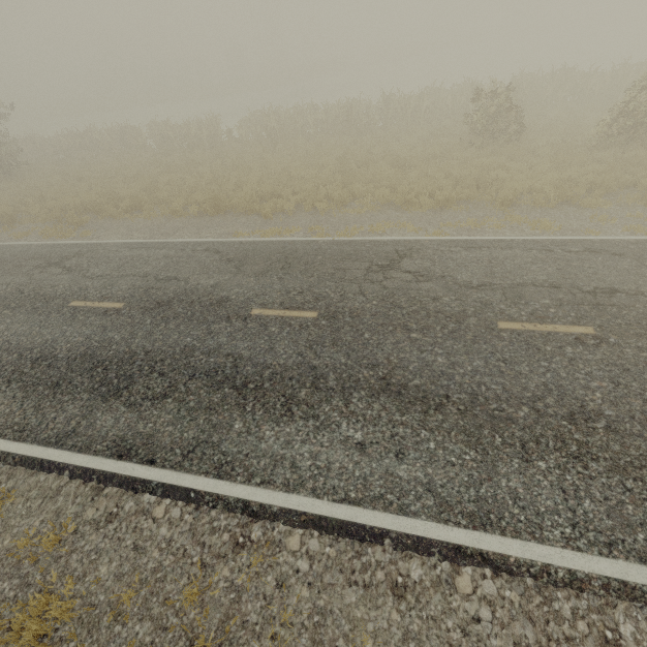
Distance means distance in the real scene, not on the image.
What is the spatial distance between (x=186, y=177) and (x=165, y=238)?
6.82 m

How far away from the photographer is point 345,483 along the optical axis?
4.41m

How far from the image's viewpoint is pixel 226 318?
286 inches

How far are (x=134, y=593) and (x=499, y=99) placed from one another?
59.7ft

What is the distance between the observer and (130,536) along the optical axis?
4389 mm

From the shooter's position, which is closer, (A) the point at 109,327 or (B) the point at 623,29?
(A) the point at 109,327

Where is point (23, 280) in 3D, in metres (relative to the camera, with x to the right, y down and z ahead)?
(-9.02, -1.28, 9.91)

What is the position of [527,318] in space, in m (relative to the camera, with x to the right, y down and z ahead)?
(3.78, -0.08, 6.14)

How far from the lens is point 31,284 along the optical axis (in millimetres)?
9631

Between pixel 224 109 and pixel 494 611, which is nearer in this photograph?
pixel 494 611

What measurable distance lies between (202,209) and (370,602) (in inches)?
511

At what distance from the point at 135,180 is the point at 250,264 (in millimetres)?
12989

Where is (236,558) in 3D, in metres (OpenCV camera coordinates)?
(-1.08, 2.91, 4.05)

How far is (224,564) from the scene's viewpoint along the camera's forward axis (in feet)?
13.2

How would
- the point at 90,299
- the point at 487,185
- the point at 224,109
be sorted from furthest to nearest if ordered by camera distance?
the point at 224,109 > the point at 487,185 > the point at 90,299

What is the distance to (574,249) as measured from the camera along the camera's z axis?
7.78 metres

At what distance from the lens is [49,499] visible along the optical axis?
4.90 metres

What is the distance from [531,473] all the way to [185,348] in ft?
20.2

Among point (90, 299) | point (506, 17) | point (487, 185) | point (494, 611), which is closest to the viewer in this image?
point (494, 611)

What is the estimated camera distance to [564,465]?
420 cm

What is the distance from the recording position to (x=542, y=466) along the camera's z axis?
13.9 feet

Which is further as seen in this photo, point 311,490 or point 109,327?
point 109,327

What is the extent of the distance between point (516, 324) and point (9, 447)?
9.08 meters
